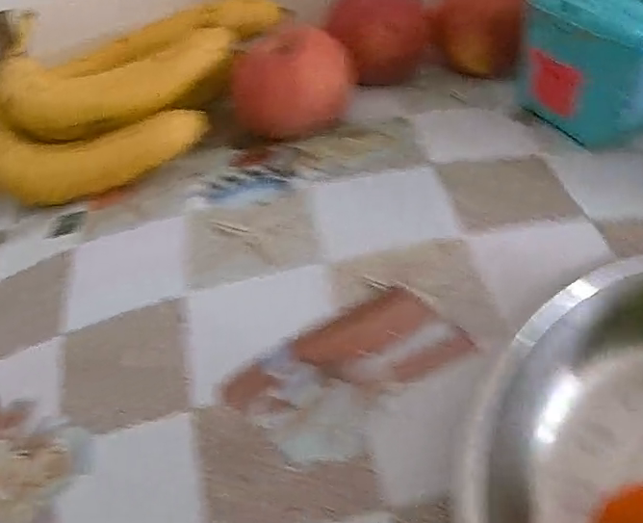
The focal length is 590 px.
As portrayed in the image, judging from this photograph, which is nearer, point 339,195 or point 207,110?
point 339,195

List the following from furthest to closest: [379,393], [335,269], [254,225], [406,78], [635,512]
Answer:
1. [406,78]
2. [254,225]
3. [335,269]
4. [379,393]
5. [635,512]

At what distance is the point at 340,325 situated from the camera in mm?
250

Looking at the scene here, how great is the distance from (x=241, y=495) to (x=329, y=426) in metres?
0.042

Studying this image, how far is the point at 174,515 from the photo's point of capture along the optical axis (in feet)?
0.661

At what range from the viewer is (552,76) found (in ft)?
1.067

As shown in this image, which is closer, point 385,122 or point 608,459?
point 608,459

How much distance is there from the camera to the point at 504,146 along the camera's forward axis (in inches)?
13.13

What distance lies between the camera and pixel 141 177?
1.184 ft

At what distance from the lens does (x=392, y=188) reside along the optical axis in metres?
0.312

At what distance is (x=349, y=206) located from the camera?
0.999 feet

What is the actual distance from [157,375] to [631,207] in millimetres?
250

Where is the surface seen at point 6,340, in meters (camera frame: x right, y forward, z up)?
(-0.169, 0.283, -0.027)

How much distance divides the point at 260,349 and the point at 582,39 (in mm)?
232

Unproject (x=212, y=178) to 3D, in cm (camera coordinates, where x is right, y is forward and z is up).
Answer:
(-6.5, 34.2, 5.0)

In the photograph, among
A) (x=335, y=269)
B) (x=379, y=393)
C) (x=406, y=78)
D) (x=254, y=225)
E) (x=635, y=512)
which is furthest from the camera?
(x=406, y=78)

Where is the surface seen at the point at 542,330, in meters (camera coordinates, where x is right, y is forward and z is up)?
(0.078, 0.198, -0.023)

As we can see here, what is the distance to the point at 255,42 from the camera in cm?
37.2

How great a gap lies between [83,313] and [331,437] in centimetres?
14.9

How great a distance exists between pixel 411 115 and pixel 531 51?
84mm

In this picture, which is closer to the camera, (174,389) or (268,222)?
(174,389)

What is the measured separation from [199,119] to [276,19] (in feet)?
0.293

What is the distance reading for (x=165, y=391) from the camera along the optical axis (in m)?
0.241
